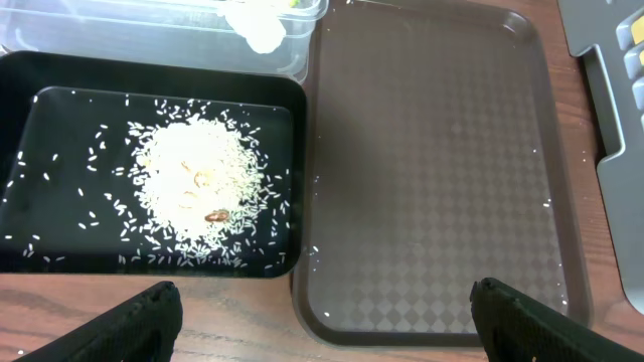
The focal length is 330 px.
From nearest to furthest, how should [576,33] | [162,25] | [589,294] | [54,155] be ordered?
[162,25] < [54,155] < [589,294] < [576,33]

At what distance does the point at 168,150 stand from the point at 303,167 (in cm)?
13.2

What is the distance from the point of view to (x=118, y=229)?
0.288m

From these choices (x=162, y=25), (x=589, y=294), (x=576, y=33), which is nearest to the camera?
(x=162, y=25)

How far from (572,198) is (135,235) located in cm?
45.0

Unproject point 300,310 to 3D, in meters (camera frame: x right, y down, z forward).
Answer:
(-0.021, 0.112, 0.284)

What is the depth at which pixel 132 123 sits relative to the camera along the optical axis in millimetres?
317

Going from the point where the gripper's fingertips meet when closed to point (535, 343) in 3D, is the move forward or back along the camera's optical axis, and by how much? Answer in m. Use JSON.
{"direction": "back", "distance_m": 0.032}

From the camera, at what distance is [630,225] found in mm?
349

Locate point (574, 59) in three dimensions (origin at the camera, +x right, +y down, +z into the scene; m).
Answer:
(0.337, -0.165, 0.436)

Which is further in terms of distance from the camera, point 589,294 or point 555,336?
point 589,294

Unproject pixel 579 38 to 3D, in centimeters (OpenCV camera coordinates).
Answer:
(33.6, -18.9, 42.7)

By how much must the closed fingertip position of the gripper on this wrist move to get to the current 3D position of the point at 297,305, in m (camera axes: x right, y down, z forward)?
(-0.023, 0.074, 0.189)

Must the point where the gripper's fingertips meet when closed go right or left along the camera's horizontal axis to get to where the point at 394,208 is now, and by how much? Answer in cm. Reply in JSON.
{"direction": "right", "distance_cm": 7.3}

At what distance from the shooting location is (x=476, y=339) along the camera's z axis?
12.16 inches

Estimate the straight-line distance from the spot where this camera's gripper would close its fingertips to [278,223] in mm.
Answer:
222

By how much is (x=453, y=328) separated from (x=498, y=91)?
282 millimetres

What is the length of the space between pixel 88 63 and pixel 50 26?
39mm

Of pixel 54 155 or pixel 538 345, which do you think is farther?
pixel 54 155

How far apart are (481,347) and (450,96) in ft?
0.887

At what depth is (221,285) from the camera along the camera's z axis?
29.2 cm

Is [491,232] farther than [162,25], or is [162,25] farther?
[491,232]

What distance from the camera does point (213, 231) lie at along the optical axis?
11.83 inches

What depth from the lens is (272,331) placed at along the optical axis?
289mm

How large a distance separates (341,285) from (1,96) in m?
0.346

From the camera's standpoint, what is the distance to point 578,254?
0.339 meters

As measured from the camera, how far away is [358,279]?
30.9cm
